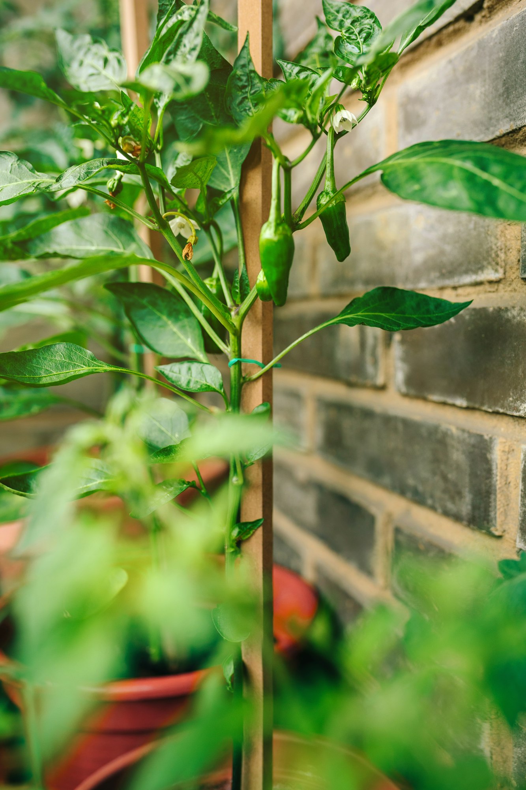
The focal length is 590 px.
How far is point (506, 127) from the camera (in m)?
0.367
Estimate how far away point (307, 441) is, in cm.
64.5
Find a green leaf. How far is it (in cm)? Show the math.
Pixel: (397, 310)
Edges: (321, 324), (470, 302)
Size in pixels = sqrt((470 - 321)^2 + (324 - 302)^2) = 151 px
Real size ≈ 8.1 cm
Depth = focal length * real size / size in pixels = 590 * 8.1 / 151 = 31.6 cm
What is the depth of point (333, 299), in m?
0.577
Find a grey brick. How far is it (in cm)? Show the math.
Pixel: (414, 250)
Edges: (319, 260), (499, 242)
Size in pixels = sqrt((499 - 319)^2 + (260 - 242)^2) = 181 px
Real size ≈ 13.9 cm
Depth = focal length * real size / size in pixels = 590 * 13.9 / 181 = 45.3 cm
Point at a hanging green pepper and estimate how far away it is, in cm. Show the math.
Pixel: (276, 246)
Edges: (275, 159), (278, 305)
Size in pixels = sqrt((278 - 275)^2 + (305 - 159)^2) = 146 px
Real size ≈ 6.9 cm
Depth = focal length * real size / size in pixels = 590 * 6.9 / 146 = 27.9 cm
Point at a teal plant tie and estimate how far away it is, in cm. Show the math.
Pixel: (250, 360)
Edges: (230, 360), (280, 365)
Size in pixels = sqrt((280 - 230)^2 + (365 - 360)^2) = 50 px
Real size ≈ 2.9 cm
Depth = focal length * real size / size in pixels = 590 * 2.9 / 50 = 34.2 cm
